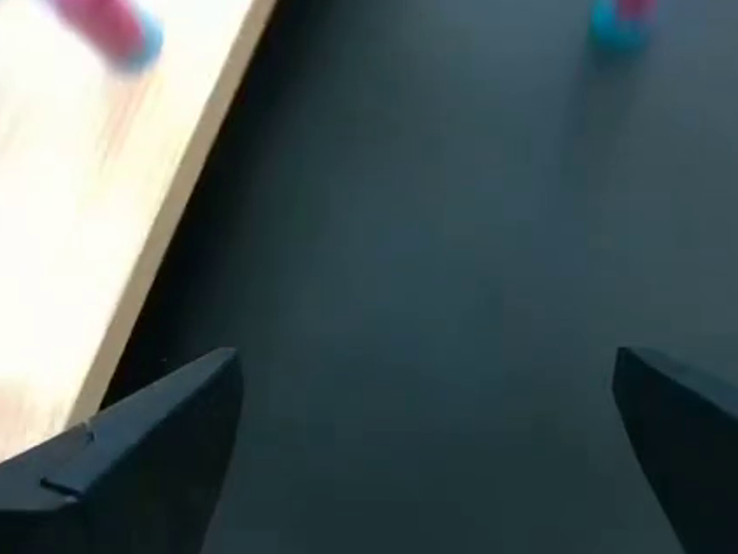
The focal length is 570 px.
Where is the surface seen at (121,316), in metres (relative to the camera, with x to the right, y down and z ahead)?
(-0.081, 0.013, 0.190)

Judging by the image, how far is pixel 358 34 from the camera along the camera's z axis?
23.4cm

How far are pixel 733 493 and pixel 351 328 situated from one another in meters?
0.14

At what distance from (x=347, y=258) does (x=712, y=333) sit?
0.13m

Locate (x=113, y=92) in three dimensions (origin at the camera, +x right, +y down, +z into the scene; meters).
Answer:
(-0.091, -0.066, 0.206)

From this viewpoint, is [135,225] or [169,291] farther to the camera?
[169,291]

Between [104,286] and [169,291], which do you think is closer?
[104,286]

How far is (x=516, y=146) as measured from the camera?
21.0 centimetres

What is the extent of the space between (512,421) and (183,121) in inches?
5.92

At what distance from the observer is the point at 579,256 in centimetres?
19.7

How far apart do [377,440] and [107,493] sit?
0.14m

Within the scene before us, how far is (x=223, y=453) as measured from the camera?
9.5 cm

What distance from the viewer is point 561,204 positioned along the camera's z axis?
0.20m

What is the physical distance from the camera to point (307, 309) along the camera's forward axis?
0.21 meters

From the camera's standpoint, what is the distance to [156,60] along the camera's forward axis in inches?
7.90

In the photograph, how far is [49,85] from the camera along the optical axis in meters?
0.21

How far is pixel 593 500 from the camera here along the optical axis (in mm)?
178

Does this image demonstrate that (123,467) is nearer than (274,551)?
Yes

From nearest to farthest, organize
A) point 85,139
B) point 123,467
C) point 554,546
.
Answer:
point 123,467 → point 554,546 → point 85,139

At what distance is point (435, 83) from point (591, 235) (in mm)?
84

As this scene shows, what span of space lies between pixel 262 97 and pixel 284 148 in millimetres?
26

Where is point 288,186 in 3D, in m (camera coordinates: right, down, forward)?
(-0.031, -0.035, 0.224)

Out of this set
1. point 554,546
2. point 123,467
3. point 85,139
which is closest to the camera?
point 123,467
